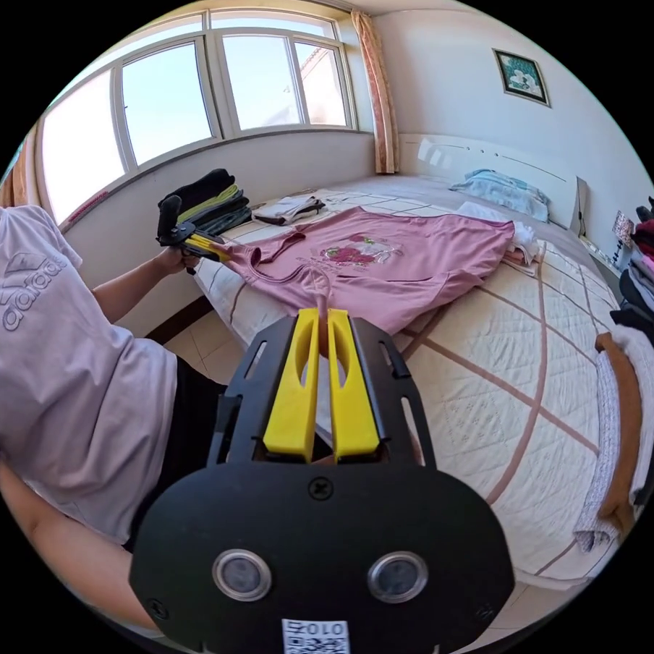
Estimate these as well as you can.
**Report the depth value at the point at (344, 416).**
That's 6.6 centimetres.

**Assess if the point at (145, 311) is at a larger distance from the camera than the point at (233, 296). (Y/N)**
Y

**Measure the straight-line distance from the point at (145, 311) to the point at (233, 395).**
181.0 centimetres

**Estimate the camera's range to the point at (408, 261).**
Roughly 44.5 centimetres from the viewpoint.

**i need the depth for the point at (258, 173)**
126.9 centimetres or so.

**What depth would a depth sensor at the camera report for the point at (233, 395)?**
It's 7.1 centimetres away.

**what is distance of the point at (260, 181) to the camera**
130.7 centimetres, roughly.

